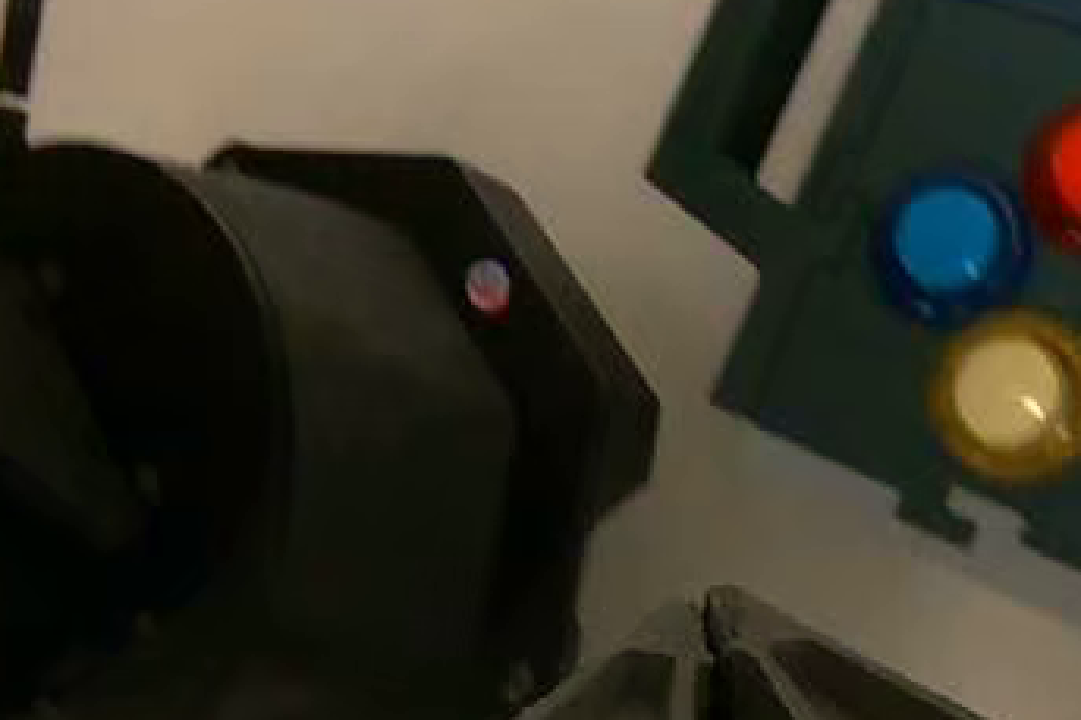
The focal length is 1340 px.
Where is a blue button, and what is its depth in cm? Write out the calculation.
Location: (953, 249)
Opposite edges: (881, 269), (1022, 222)
Size in the image = √((1022 - 881)² + (269 - 222)²) = 149 px
Actual size ≈ 2.9 cm
Distance from the camera = focal length · actual size / size in the image = 1340 · 2.9 / 149 = 26.1 cm
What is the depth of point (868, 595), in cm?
35.7
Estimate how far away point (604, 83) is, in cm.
41.1
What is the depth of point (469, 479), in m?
0.258
